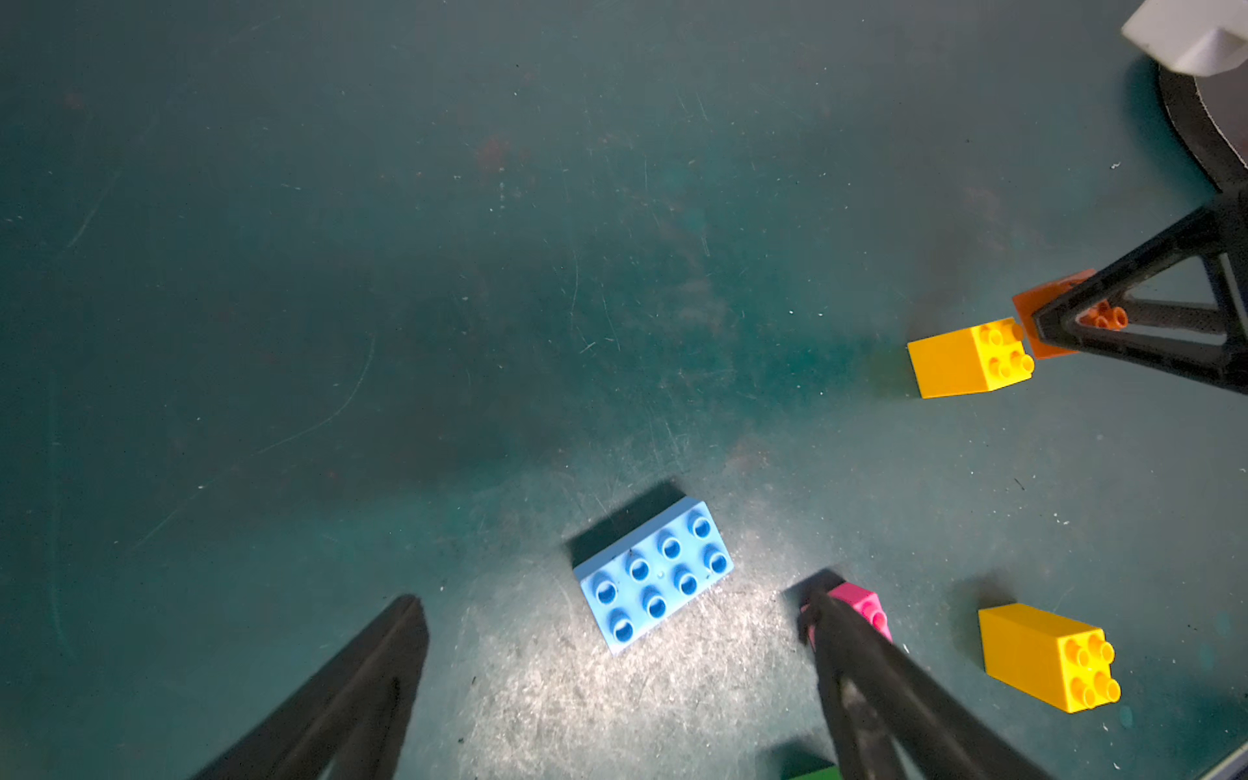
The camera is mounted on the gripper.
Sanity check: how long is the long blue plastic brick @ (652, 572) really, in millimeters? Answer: 61mm.
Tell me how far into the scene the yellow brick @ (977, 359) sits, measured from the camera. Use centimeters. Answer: 21.7cm.
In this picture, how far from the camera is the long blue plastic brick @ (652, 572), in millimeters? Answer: 179mm.
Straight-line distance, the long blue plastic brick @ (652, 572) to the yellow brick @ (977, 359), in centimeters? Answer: 18.8cm or so.
